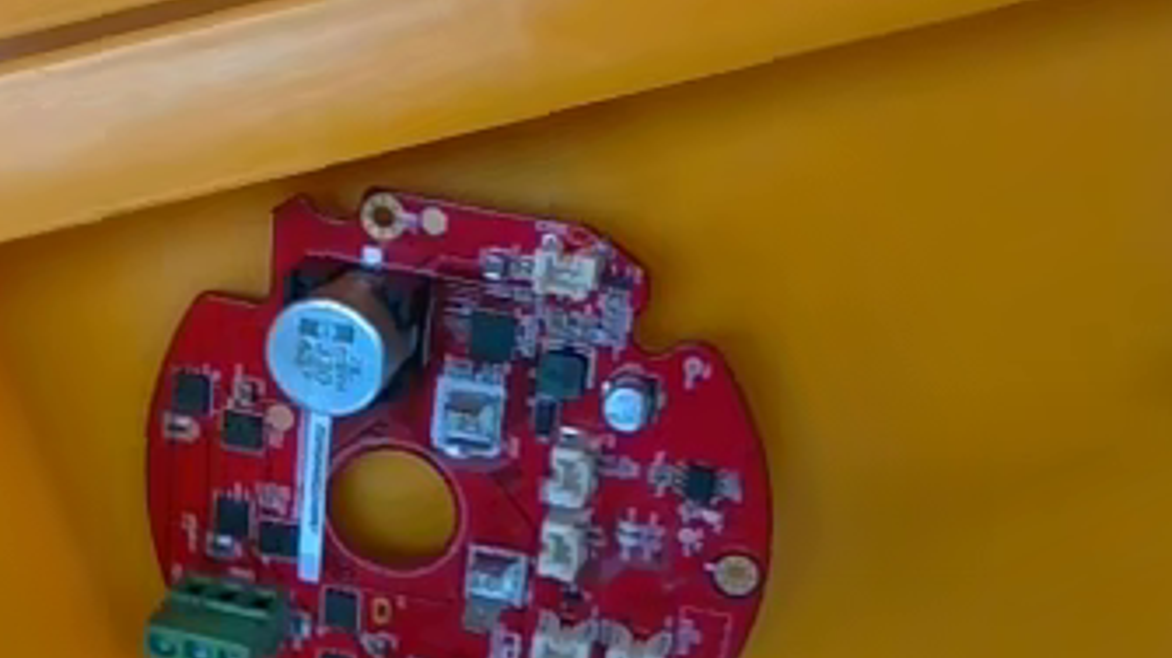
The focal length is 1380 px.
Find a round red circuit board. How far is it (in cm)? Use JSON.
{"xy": [568, 565], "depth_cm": 19.0}
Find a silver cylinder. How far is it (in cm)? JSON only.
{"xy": [341, 348], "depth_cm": 17.3}
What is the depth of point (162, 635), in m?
0.19
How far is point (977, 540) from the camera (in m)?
0.21
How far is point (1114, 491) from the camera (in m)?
0.21
